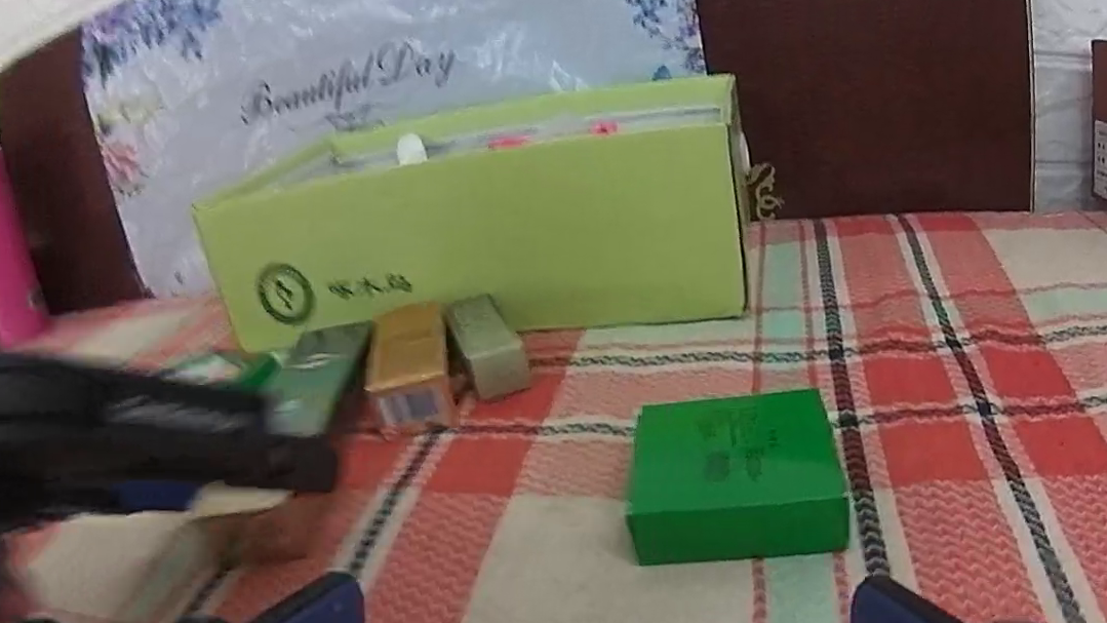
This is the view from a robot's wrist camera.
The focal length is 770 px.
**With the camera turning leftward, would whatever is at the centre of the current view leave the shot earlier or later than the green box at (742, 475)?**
later

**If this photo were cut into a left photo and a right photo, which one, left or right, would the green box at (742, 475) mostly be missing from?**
left

